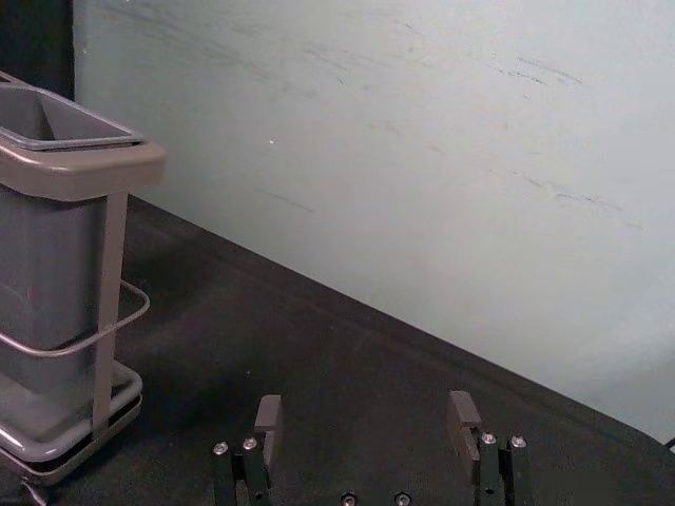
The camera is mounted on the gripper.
**Question:** Give me the direct distance from pixel column 503, row 351 to pixel column 561, row 299. [m] Reply in plain English.
**Answer:** roughly 0.136 metres

**Question:** Find the distance between pixel column 503, row 351 and the camera. [m] Reply in plain English.
**Answer:** It's about 0.731 metres away.

**Question:** Which is nearest the camera out of pixel column 59, row 343 and pixel column 550, row 376? Reply in plain English.
**Answer:** Pretty sure it's pixel column 59, row 343.

